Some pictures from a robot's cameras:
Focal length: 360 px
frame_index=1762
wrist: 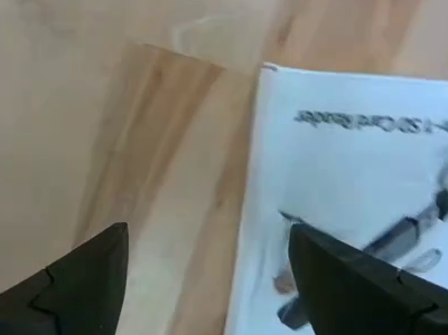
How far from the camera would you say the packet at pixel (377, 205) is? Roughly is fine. 13 centimetres
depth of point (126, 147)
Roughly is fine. 12 centimetres
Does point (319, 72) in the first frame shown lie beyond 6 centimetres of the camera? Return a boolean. True
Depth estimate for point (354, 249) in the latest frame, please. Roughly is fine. 9 centimetres
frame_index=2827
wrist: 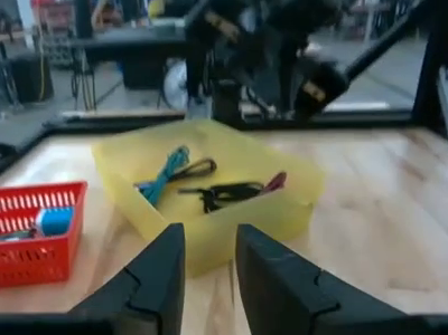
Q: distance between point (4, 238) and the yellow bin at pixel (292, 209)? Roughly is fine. 31 centimetres
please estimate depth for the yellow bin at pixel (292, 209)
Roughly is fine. 38 centimetres
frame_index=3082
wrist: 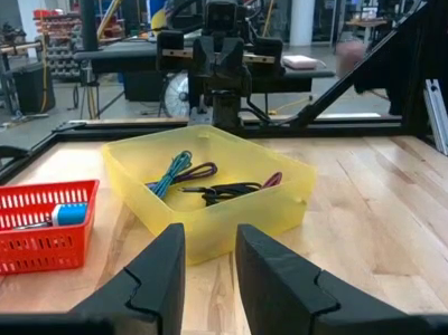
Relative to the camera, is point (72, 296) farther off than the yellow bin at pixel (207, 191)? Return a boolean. False
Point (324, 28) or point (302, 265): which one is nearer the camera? Point (302, 265)
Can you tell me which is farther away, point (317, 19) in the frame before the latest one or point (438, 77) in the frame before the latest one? Point (438, 77) in the frame before the latest one
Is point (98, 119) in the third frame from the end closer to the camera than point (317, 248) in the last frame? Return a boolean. True
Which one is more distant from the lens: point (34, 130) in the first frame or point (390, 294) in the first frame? Point (34, 130) in the first frame
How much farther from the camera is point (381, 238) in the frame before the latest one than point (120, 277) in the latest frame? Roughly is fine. 33 centimetres
